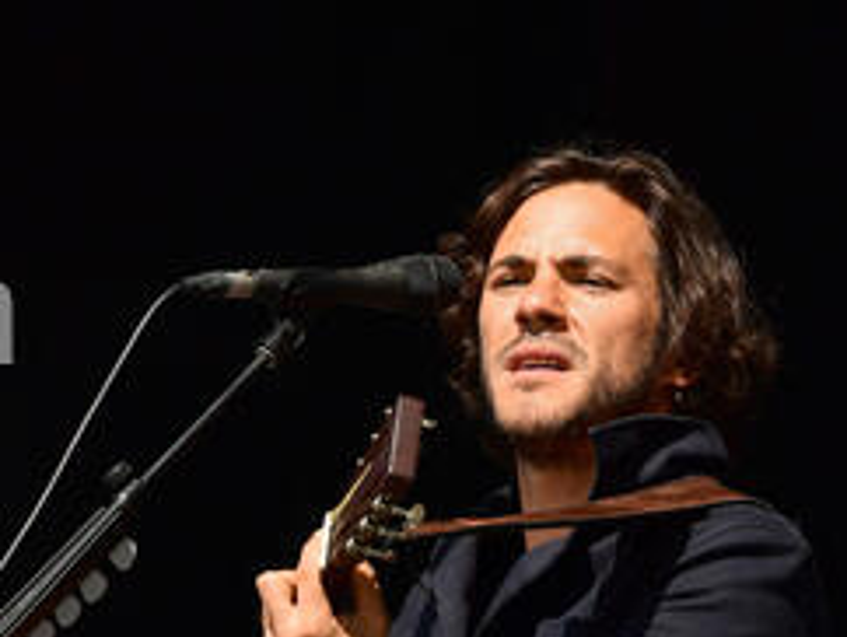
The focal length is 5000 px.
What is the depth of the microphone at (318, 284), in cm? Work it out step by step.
Edges: (179, 284), (459, 282)
Actual size across the view ≈ 24.1 cm
Size in the image = √((459 − 179)² + (284 − 282)²) = 280 px
Distance = focal length × actual size / size in the image = 5000 × 24.1 / 280 = 430.4 cm
